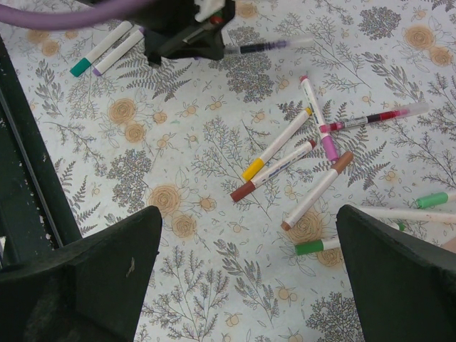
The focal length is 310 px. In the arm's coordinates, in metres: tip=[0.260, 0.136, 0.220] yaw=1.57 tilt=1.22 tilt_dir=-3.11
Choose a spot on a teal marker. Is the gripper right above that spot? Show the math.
Teal marker: pixel (437, 199)
Spot straight below the gripper: (265, 253)
Offset right in the image ~ 0.196 m
Offset up in the image ~ 0.056 m
Image right, in the arm's axes = (cos(yaw), sin(yaw)) = (cos(1.57), sin(1.57)) = (0.001, 1.000)
Image up, in the arm's axes = (-sin(yaw), cos(yaw)) = (-1.000, 0.001)
Move = offset right * image right + offset up * image up = 0.196 * (0.001, 1.000) + 0.056 * (-1.000, 0.001) = (-0.056, 0.196) m
New position = tip + move = (0.260, 0.136) + (-0.056, 0.196) = (0.204, 0.332) m
Distance to move = sqrt((-0.056)**2 + 0.196**2) = 0.204 m
Lined up (within 0.02 m)? 0.204 >= 0.02, so no
